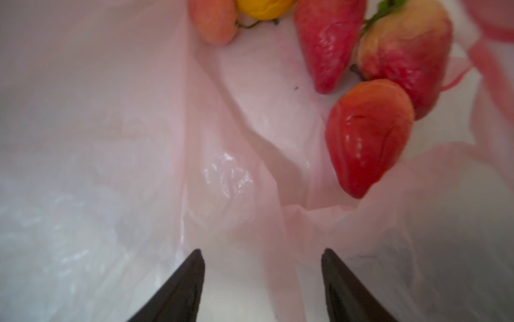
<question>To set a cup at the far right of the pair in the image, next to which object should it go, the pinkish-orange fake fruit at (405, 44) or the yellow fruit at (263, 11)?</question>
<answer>the pinkish-orange fake fruit</answer>
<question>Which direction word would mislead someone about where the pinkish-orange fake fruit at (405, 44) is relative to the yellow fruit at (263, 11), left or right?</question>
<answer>left</answer>
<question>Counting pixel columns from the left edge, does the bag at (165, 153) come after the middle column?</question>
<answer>no</answer>
